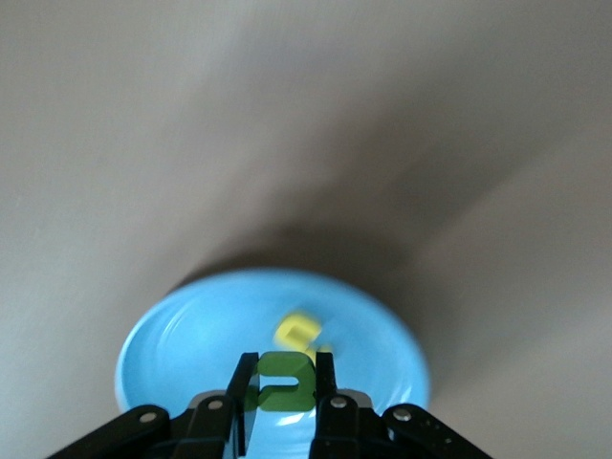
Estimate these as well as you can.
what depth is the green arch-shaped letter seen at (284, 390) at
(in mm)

It's 146 millimetres away.

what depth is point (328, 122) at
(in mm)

It's 183 millimetres away.

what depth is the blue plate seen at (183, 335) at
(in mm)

It's 231 millimetres away.

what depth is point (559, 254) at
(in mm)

It's 212 millimetres away.

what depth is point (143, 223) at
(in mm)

It's 208 millimetres away.

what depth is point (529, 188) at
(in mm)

It's 195 millimetres away.

